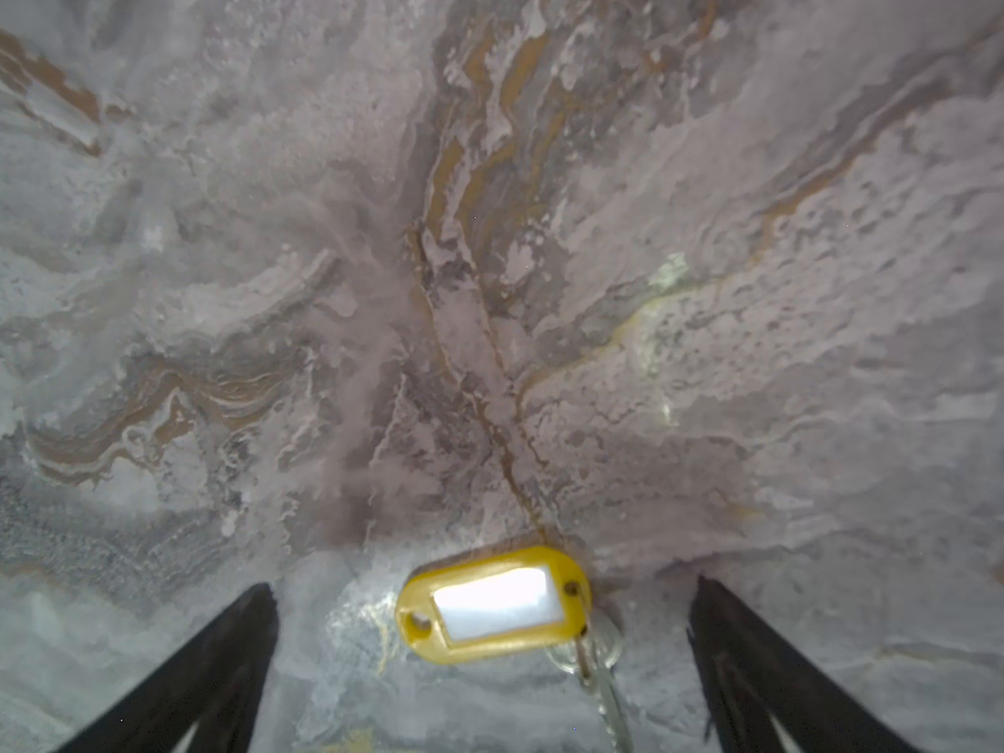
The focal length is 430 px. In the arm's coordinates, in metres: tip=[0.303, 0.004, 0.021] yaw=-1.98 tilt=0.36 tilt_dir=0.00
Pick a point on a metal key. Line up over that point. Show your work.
Metal key: at (600, 684)
Spot straight below the gripper: (482, 581)
Offset right in the image ≈ 0.030 m
Offset up in the image ≈ -0.025 m
Image right, in the arm's axes = (cos(yaw), sin(yaw)) = (cos(-1.98), sin(-1.98)) = (-0.398, -0.917)
Image up, in the arm's axes = (-sin(yaw), cos(yaw)) = (0.917, -0.398)
Move = offset right × image right + offset up × image up = 0.030 × (-0.398, -0.917) + (-0.025) × (0.917, -0.398) = (-0.035, -0.018) m
New position = tip + move = (0.303, 0.004) + (-0.035, -0.018) = (0.268, -0.014) m
Distance to move = √((-0.035)² + (-0.018)²) = 0.039 m
Lined up already (within 0.02 m)? 0.039 ≥ 0.02, so no
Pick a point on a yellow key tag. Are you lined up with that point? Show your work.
Yellow key tag: at (491, 604)
Spot straight below the gripper: (482, 581)
Offset right in the image ≈ 0.002 m
Offset up in the image ≈ -0.006 m
Image right, in the arm's axes = (cos(yaw), sin(yaw)) = (cos(-1.98), sin(-1.98)) = (-0.398, -0.917)
Image up, in the arm's axes = (-sin(yaw), cos(yaw)) = (0.917, -0.398)
Move = offset right × image right + offset up × image up = 0.002 × (-0.398, -0.917) + (-0.006) × (0.917, -0.398) = (-0.006, 0.001) m
New position = tip + move = (0.303, 0.004) + (-0.006, 0.001) = (0.297, 0.005) m
Distance to move = √((-0.006)² + 0.001²) = 0.006 m
Lined up (within 0.02 m)? 0.006 < 0.02, so yes
